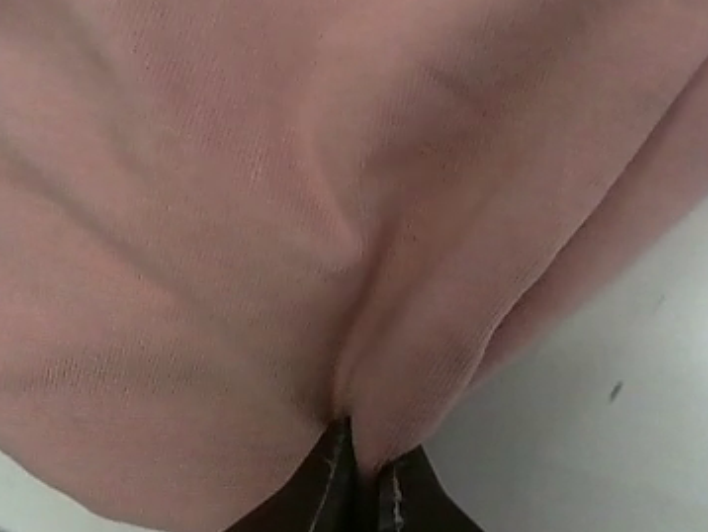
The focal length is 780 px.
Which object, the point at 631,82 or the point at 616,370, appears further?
the point at 616,370

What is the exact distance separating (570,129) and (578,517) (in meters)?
0.072

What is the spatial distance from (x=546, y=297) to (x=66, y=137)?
8.1 cm

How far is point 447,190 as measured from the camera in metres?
0.119

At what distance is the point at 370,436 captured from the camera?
0.414ft

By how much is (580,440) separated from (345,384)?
4.4cm

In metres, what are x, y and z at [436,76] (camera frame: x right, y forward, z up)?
(0.012, 0.112, 0.026)

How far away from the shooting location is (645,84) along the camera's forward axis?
108mm

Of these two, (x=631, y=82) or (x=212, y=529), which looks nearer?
(x=631, y=82)

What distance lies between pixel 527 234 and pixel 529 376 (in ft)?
0.106

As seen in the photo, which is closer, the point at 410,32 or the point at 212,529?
the point at 410,32

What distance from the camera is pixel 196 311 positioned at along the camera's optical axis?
13.2cm

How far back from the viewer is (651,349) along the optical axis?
12.7 cm

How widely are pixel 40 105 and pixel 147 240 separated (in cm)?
2.7

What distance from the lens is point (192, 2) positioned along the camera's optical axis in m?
0.119

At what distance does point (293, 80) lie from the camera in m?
0.121

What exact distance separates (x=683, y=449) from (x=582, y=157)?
0.183 feet

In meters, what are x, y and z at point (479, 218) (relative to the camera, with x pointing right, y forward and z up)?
(0.019, 0.117, 0.007)

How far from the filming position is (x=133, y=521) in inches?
5.97

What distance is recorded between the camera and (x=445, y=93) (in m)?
0.113

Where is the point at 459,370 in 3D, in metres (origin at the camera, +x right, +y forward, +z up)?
(0.017, 0.121, -0.017)
